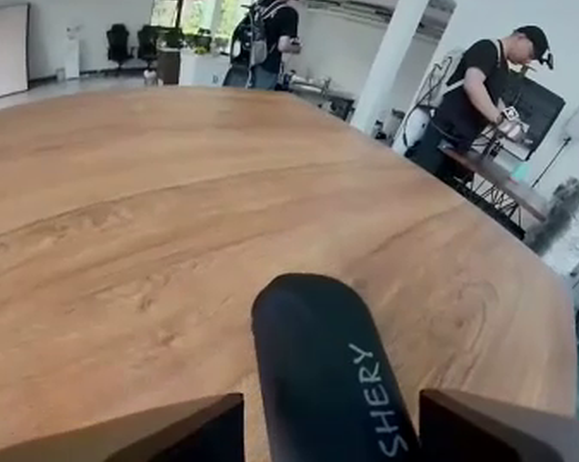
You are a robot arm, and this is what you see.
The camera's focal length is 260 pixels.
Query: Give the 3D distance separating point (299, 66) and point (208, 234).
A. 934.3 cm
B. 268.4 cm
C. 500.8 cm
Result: C
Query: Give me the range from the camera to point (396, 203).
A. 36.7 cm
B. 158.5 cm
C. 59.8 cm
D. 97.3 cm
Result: A
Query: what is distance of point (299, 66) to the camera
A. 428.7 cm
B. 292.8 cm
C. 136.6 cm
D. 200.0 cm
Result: A
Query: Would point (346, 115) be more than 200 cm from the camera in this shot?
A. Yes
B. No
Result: A
